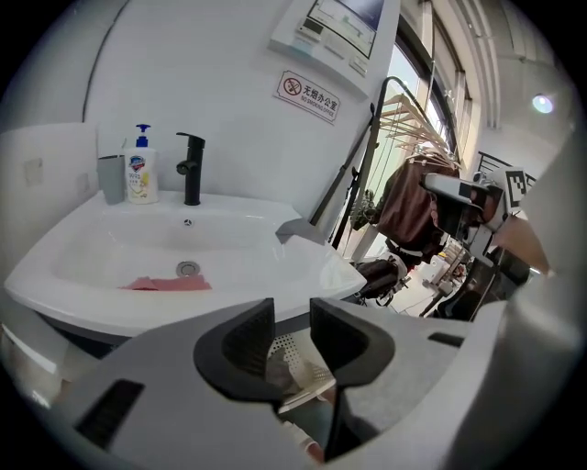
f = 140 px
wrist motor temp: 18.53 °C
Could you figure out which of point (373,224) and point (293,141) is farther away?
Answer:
Comparing how far point (373,224) and point (293,141) are from the camera, the farther is point (373,224).
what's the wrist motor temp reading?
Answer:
18.53 °C
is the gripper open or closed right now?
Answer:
open
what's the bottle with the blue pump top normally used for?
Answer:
dispensing hand soap
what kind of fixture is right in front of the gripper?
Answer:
a white bathroom-style sink
